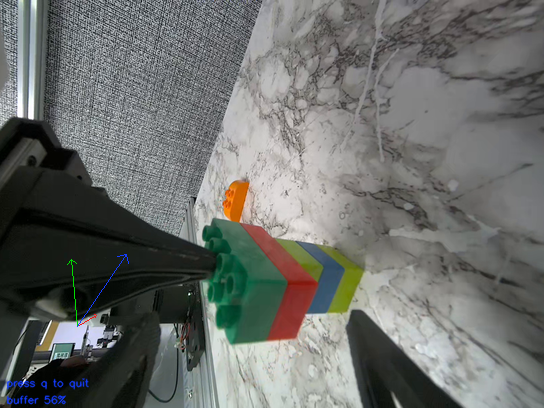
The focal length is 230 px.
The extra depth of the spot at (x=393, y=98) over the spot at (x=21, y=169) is 3.1 in.
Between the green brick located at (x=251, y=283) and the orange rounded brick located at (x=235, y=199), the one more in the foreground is the green brick.
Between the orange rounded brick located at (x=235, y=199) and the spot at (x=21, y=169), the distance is 10.2 in.
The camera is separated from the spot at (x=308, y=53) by 10.9 in.
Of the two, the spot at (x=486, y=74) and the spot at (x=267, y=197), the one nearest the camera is the spot at (x=486, y=74).
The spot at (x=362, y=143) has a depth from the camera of 7.2 in.
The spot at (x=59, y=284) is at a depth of 3.2 in.
